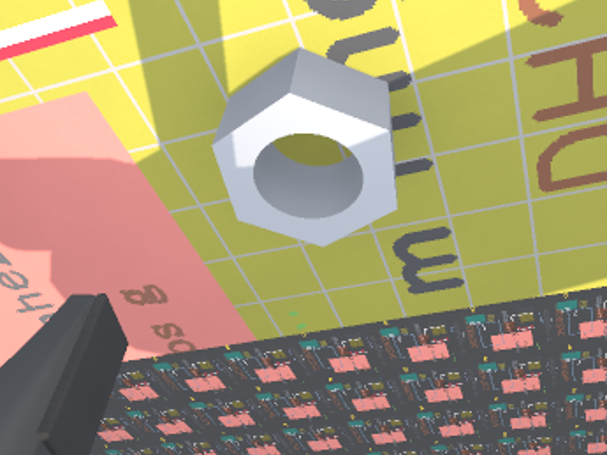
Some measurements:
How far away does the point at <301, 253> sit from the point where this was shot?
(a) 11.8 in
(b) 8.2 in
(c) 5.7 in
(d) 4.0 in
(c)
Is the nut located at <294, 185> nearer the camera than the point at <115, 411>, or is it the reverse?
(a) the nut located at <294, 185>
(b) the point at <115, 411>
(a)
How far away does the point at <196, 260> sit from the point where this was shot?
(a) 5.9 in
(b) 10.9 in
(a)
What depth does the camera see the point at <90, 232> at?
(a) 12.4 in
(b) 5.8 in
(b)
Say the depth of the point at <2, 43>.
(a) 1.0 in
(b) 2.1 in
(c) 0.5 in
(d) 4.4 in
(d)
I need to know if the point at <146, 127> is closer than 8 in to the camera.
(a) Yes
(b) No
(a)
Work out how far the point at <467, 60> is from the camera's viewpoint.
(a) 8.9 in
(b) 4.1 in
(c) 19.4 in
(d) 1.9 in
(b)
